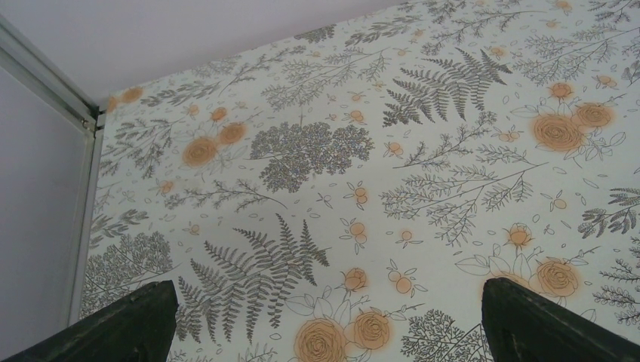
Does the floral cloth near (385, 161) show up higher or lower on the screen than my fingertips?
higher
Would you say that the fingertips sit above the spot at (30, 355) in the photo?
yes
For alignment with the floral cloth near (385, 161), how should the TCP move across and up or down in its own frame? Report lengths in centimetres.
right: 5.8, down: 4.8
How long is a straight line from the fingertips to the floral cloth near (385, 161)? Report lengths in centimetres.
24.0
